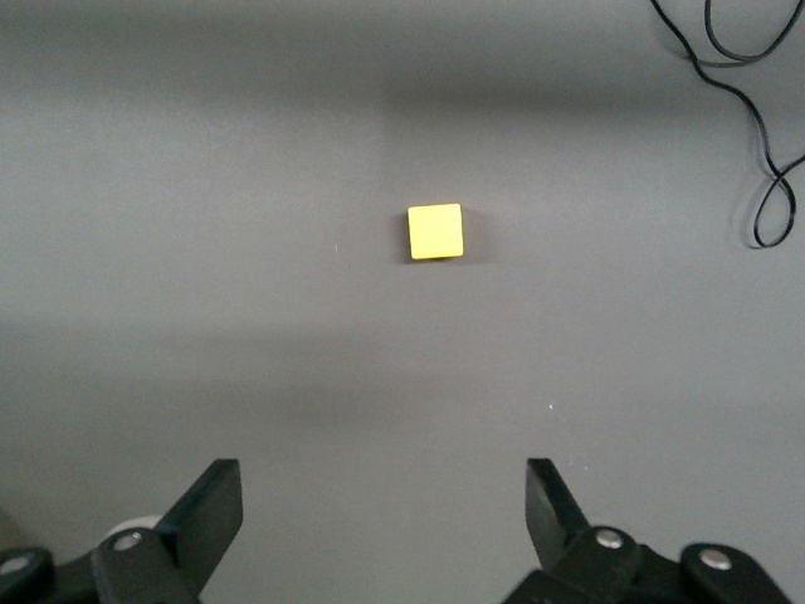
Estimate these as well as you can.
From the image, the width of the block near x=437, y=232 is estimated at 5.1cm.
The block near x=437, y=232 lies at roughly 47.1cm from the camera.
